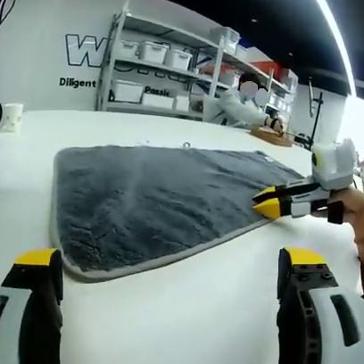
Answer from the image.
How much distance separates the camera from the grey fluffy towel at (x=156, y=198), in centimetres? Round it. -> The depth is 26 centimetres.
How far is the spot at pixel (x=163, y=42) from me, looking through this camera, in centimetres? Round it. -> Looks like 233 centimetres.
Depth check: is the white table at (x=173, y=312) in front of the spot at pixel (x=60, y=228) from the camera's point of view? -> yes
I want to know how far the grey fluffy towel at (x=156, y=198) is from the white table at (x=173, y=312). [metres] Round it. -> Approximately 0.16 metres.
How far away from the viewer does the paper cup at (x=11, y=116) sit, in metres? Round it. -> Roughly 0.36 metres.
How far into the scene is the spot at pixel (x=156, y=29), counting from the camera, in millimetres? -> Looks like 1922 millimetres.
